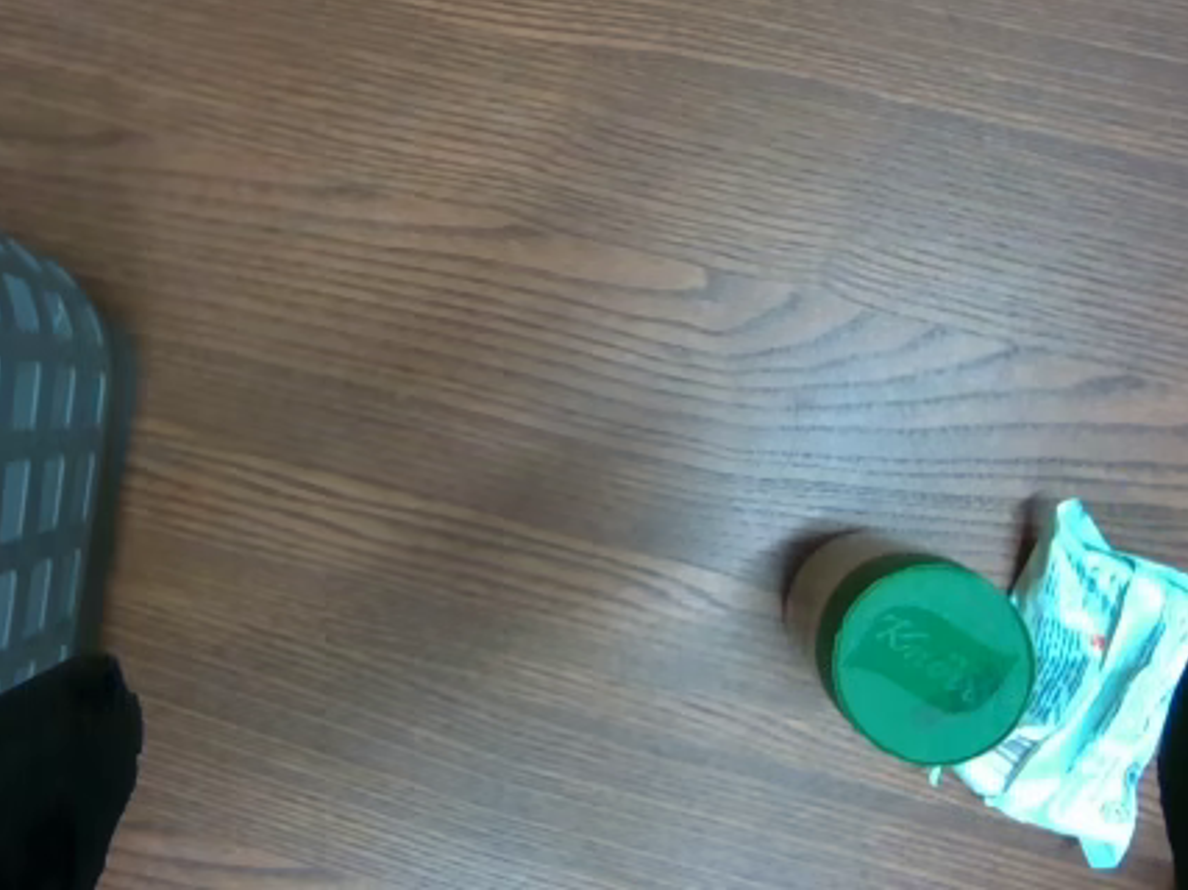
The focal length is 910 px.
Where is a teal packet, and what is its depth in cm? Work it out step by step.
Location: (1122, 616)
Edges: (1024, 819), (1142, 561)
Apparent span = √((1142 - 1024)² + (819 - 561)²) = 284 px
True span ≈ 11.1 cm
Distance from the camera = focal length · true span / apparent span = 910 · 11.1 / 284 = 35.6 cm
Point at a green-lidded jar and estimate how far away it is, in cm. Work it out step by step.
Location: (905, 624)
Edges: (864, 734), (950, 562)
Apparent span = √((950 - 864)² + (734 - 562)²) = 192 px
True span ≈ 6.2 cm
Distance from the camera = focal length · true span / apparent span = 910 · 6.2 / 192 = 29.4 cm
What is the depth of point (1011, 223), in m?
0.380
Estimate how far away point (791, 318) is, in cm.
38.1
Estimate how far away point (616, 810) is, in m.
0.375
